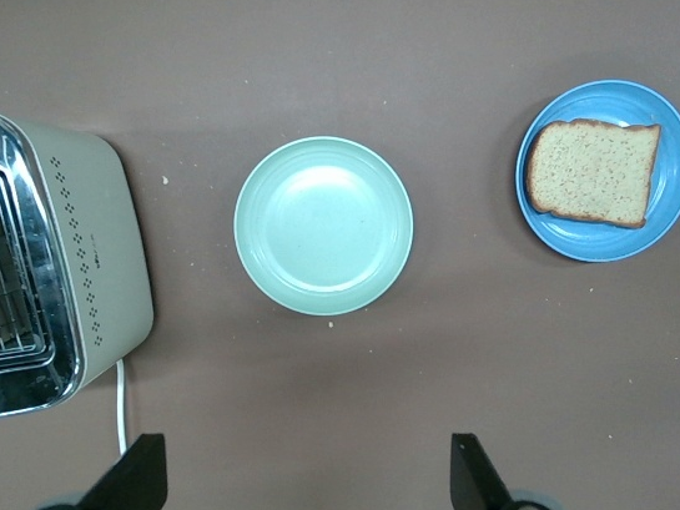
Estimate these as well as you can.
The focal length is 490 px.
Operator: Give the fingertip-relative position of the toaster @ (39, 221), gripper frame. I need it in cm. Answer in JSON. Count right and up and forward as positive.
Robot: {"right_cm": -22.7, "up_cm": 7.4, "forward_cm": 21.9}
